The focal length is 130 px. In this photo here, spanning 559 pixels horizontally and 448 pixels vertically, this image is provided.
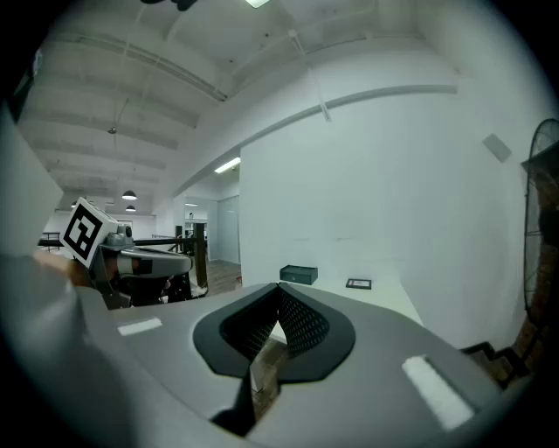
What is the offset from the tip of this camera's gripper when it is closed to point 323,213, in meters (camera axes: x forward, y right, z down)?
(0.768, 0.302, -0.098)

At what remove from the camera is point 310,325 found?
0.219 ft

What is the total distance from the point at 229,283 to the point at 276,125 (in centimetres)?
285.1

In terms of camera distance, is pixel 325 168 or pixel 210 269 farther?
pixel 210 269

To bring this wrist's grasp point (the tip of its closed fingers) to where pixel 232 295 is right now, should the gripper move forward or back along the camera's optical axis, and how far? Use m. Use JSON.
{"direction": "back", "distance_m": 0.022}

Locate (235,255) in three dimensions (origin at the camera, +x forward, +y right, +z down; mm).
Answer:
(4056, -1450, 1142)

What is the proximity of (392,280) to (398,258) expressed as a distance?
139 millimetres

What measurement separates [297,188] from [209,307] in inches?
38.75

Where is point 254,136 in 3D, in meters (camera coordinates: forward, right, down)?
(1.220, -0.267, -0.874)

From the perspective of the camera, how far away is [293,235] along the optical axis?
991 mm

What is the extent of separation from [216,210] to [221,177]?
122.5cm

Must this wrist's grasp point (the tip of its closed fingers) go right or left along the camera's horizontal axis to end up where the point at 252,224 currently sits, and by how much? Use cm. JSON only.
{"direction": "left", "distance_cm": 25.2}

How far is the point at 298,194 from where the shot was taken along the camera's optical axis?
981 mm

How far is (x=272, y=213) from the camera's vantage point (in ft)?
3.621

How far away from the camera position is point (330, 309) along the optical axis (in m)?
0.067

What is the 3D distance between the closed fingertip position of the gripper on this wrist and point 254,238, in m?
1.129

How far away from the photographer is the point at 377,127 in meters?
0.663

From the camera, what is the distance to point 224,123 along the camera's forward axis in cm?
158.3

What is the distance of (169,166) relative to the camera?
332.2 centimetres

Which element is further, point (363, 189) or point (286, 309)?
point (363, 189)

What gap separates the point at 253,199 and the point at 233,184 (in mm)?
3154

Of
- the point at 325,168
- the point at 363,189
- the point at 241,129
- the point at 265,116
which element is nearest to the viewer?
the point at 363,189

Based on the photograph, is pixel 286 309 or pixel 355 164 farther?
pixel 355 164

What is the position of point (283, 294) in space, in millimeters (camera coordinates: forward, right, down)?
(95, 2, 58)

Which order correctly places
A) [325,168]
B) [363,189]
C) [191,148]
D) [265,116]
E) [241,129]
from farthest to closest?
[191,148], [241,129], [265,116], [325,168], [363,189]

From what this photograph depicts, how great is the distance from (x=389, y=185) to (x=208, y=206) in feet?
16.378

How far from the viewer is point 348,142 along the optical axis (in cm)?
78.1
